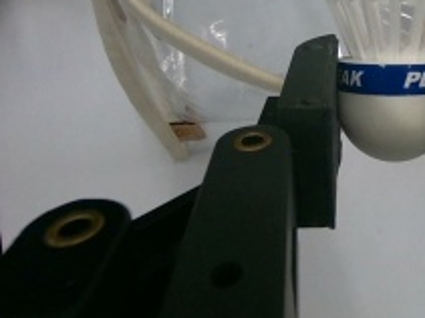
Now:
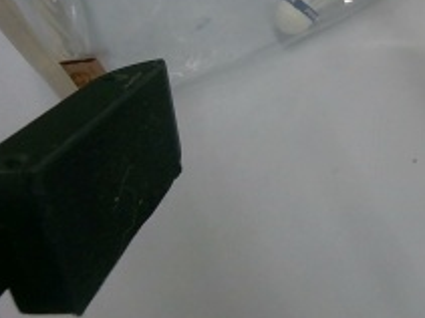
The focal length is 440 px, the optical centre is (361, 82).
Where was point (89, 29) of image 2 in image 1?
[182, 70]
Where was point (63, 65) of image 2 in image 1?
[171, 125]
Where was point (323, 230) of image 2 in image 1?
[363, 282]
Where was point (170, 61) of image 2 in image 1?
[248, 111]
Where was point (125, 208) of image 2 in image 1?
on the gripper
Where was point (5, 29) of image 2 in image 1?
[137, 108]
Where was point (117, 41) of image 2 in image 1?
[206, 85]
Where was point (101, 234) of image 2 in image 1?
on the gripper
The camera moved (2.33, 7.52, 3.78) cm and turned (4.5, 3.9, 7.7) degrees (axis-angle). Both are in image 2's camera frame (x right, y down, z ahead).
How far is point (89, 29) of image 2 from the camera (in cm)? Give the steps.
In image 1: (182, 70)
Lens distortion: small
With the camera's turn undone = (182, 70) rotated by (-4.5, -3.9, -7.7) degrees = (148, 132)
Parallax in y = 132 - 29 = 103 px
Pixels from centre = 132 - 82 = 50 px
Depth = (focal length * move down - pixels from centre * move ahead) / parallax = (440 * 7.52 - 50 * 3.78) / 103 = (3308.8 - 189) / 103 = 3119.8 / 103 = 30.3 cm
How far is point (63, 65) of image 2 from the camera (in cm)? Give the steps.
In image 1: (171, 125)
Lens distortion: small
With the camera's turn undone = (171, 125) rotated by (-4.5, -3.9, -7.7) degrees = (142, 191)
Parallax in y = 191 - 65 = 126 px
Pixels from centre = 191 - 82 = 109 px
Depth = (focal length * move down - pixels from centre * move ahead) / parallax = (440 * 7.52 - 109 * 3.78) / 126 = (3308.8 - 412.02) / 126 = 2896.78 / 126 = 23.0 cm
